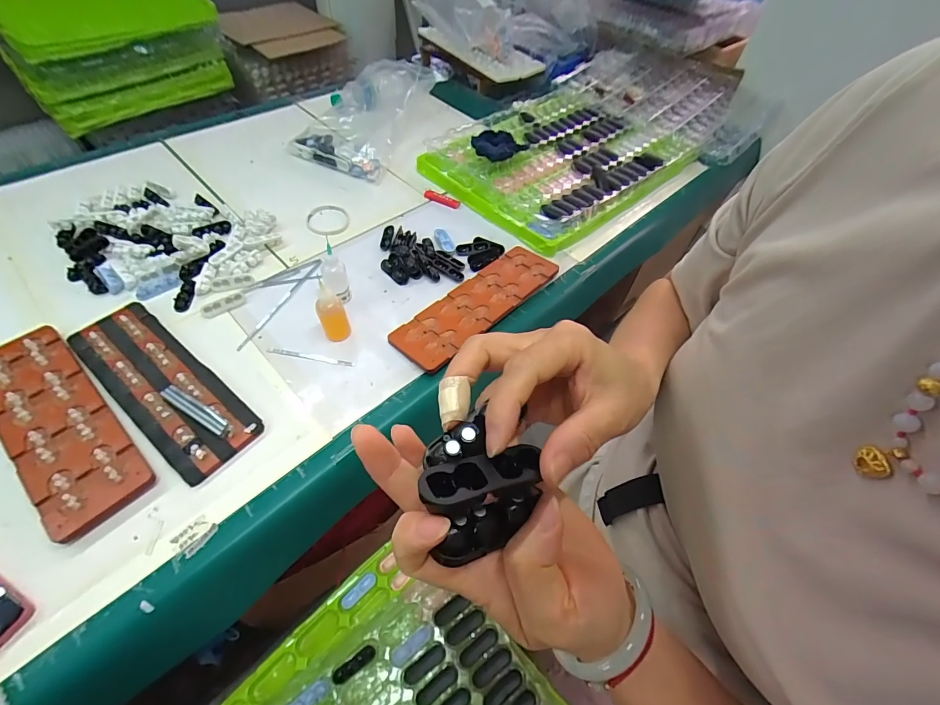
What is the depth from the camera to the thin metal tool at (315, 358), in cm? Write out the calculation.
Opposite edges: (268, 349), (354, 364)
Real size parallel to the image plane ~ 12.8 cm
Apparent size = sqrt((354 - 268)**2 + (364 - 349)**2) = 87 px
Focal length ~ 410 px
Distance = focal length * real size / apparent size = 410 * 12.8 / 87 = 60.3 cm
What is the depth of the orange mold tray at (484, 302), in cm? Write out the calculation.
Opposite edges: (406, 357), (547, 259)
Real size parallel to the image plane ~ 28.2 cm
Apparent size = sqrt((547 - 406)**2 + (357 - 259)**2) = 172 px
Distance = focal length * real size / apparent size = 410 * 28.2 / 172 = 67.2 cm
